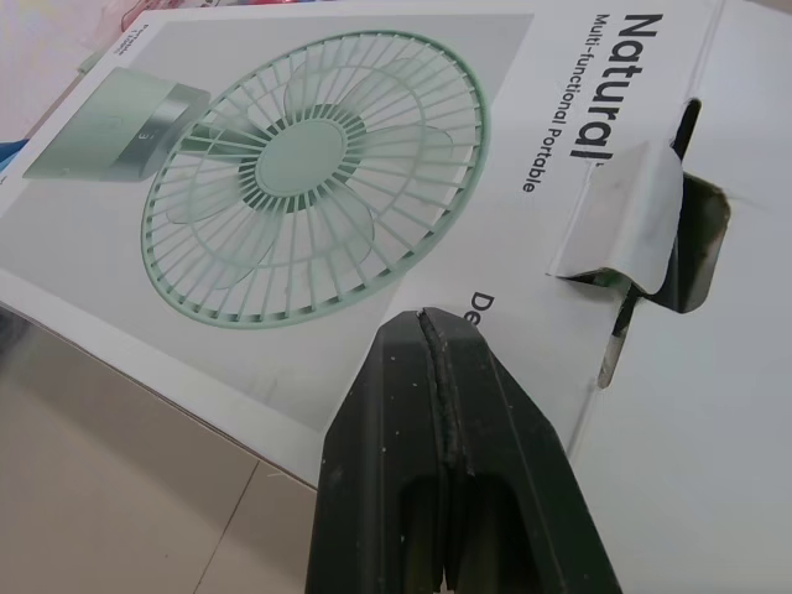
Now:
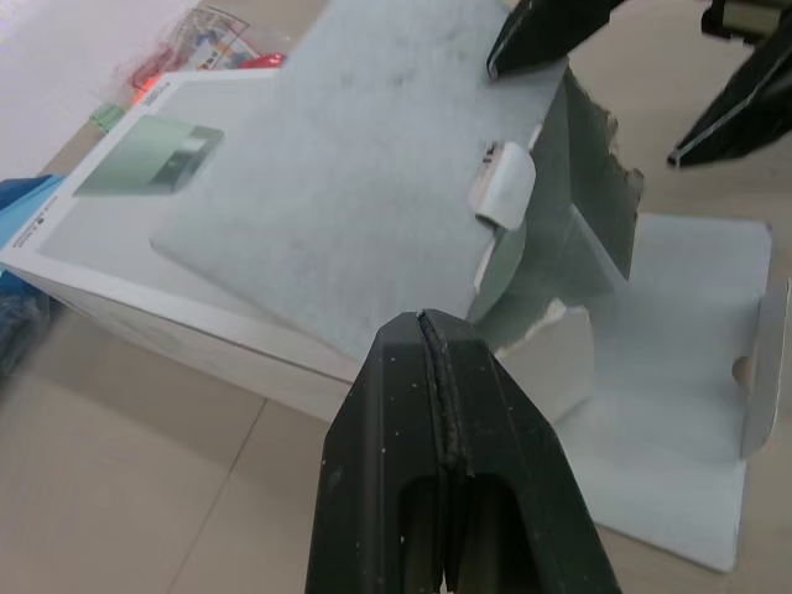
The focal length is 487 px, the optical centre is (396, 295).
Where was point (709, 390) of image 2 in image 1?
out of view
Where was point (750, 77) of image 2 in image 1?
out of view
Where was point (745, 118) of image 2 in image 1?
out of view
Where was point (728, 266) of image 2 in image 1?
out of view
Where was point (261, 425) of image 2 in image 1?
[265, 477]
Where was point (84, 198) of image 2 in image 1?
[36, 181]
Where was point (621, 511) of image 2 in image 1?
out of view
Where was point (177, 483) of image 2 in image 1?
[163, 543]
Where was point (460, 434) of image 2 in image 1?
on the gripper
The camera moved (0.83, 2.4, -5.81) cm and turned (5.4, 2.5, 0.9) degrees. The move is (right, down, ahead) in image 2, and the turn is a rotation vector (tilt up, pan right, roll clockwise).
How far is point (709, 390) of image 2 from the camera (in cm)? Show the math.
Same point in image 1: out of view, so can't triangulate
Depth by eye ≈ 17.7 cm
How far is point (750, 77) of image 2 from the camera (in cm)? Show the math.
Same point in image 1: out of view, so can't triangulate
Depth by eye ≈ 13.0 cm
